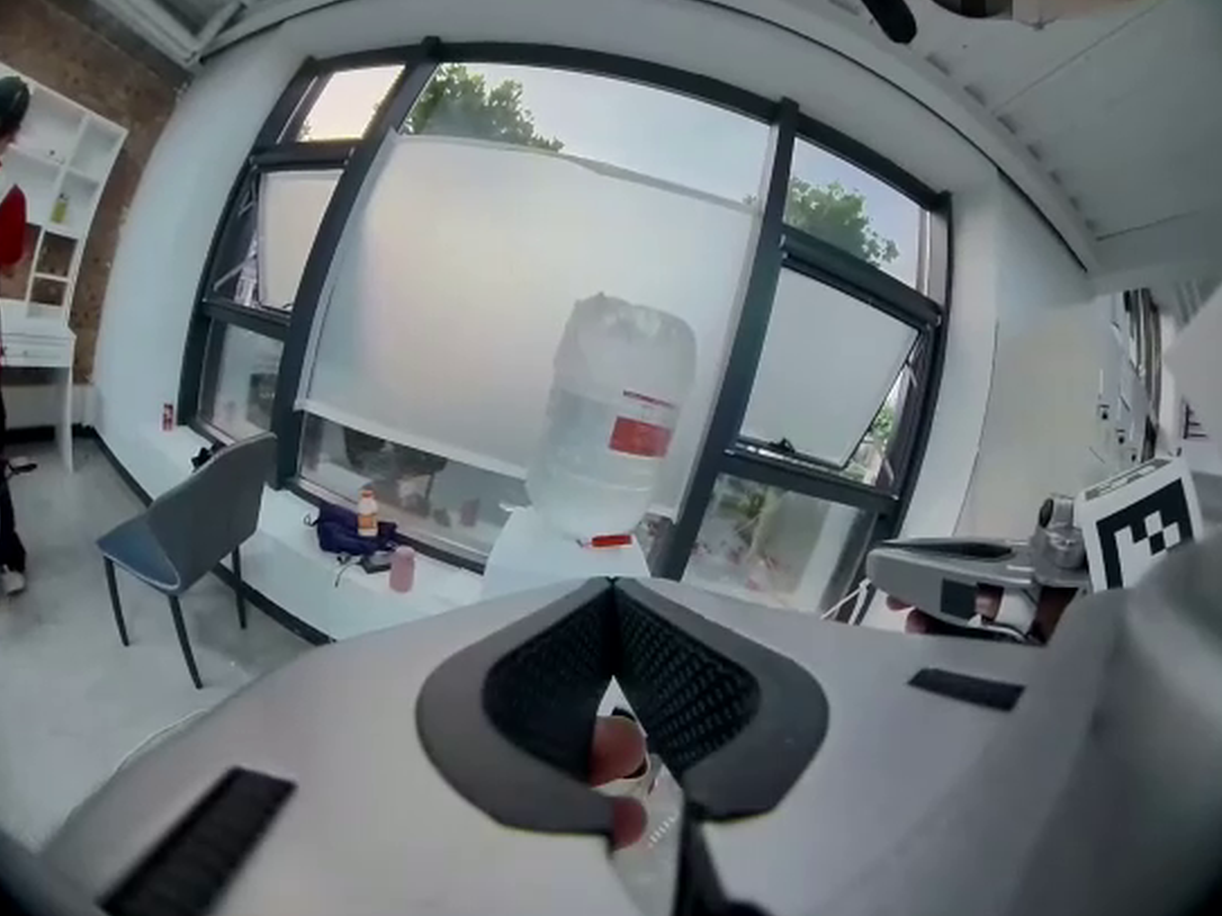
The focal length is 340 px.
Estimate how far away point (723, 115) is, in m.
1.158
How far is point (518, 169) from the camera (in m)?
1.136
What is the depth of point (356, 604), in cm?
83.4
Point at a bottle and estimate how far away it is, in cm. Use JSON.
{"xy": [611, 401], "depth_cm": 54.5}
